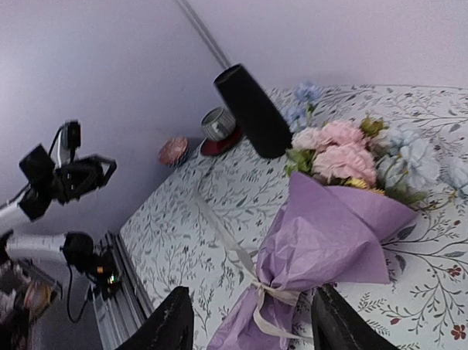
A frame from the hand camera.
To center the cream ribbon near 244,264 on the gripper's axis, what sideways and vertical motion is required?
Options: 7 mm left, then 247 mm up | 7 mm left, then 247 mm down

7 mm left, then 247 mm down

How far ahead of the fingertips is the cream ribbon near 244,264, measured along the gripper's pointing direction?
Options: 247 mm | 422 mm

247 mm

